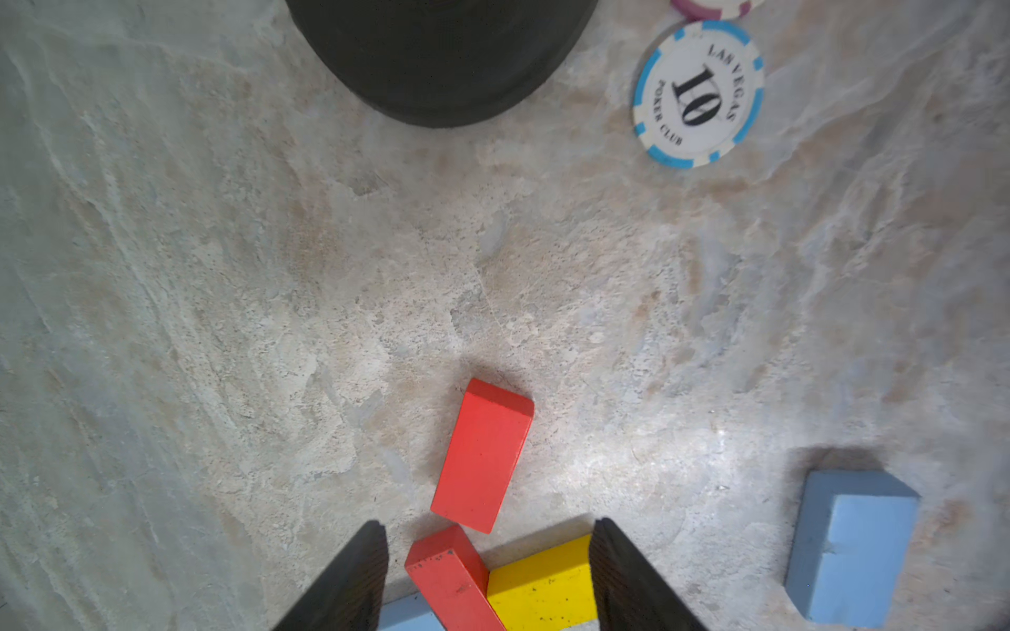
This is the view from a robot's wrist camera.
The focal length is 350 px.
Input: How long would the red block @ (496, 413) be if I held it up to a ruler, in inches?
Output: Measured along its longest side, the red block @ (496, 413) is about 2.4 inches.
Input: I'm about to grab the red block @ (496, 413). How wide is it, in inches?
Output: The width across the red block @ (496, 413) works out to 1.1 inches.
